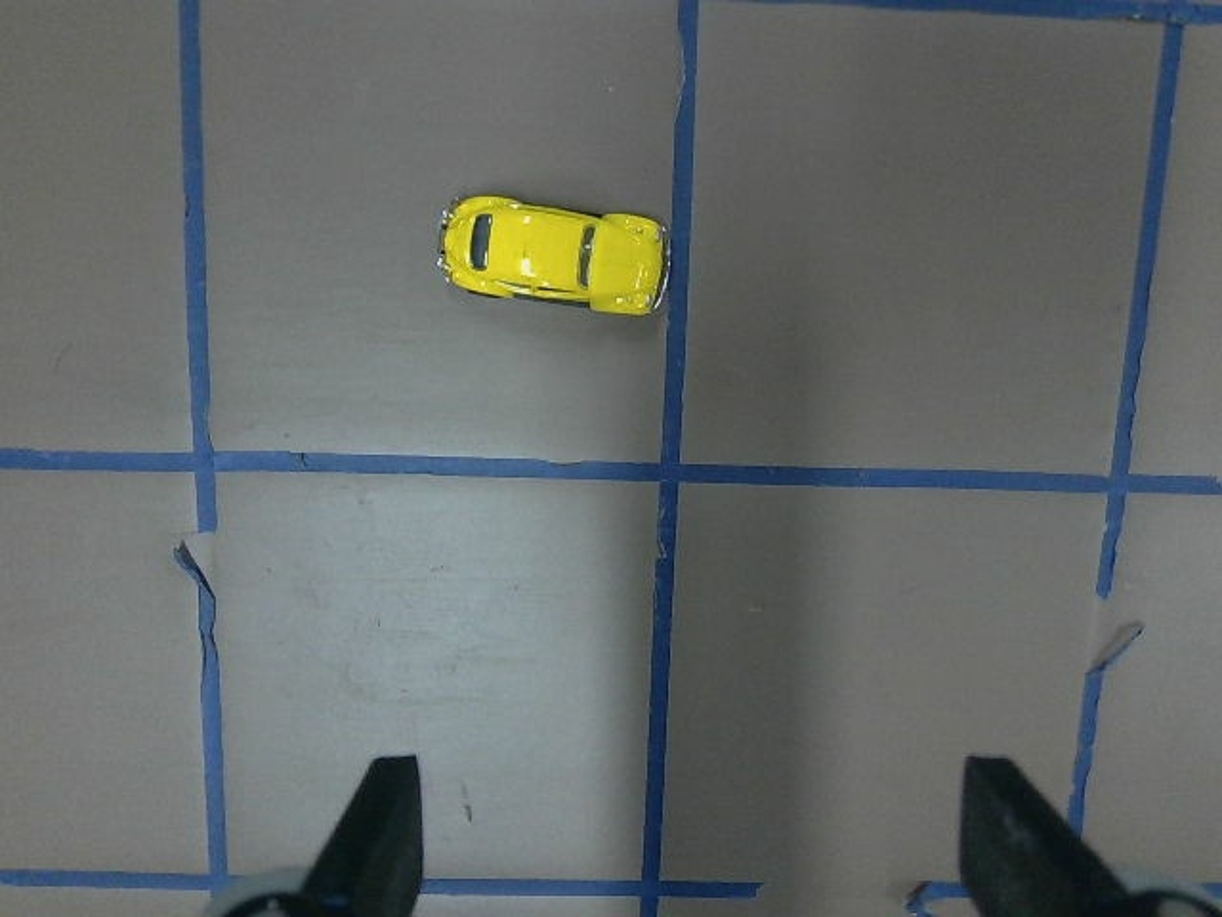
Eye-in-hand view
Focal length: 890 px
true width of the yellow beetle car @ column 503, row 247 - 4.2 centimeters.
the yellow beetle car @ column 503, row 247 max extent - 11.1 centimeters.
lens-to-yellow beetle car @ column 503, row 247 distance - 41.8 centimeters.
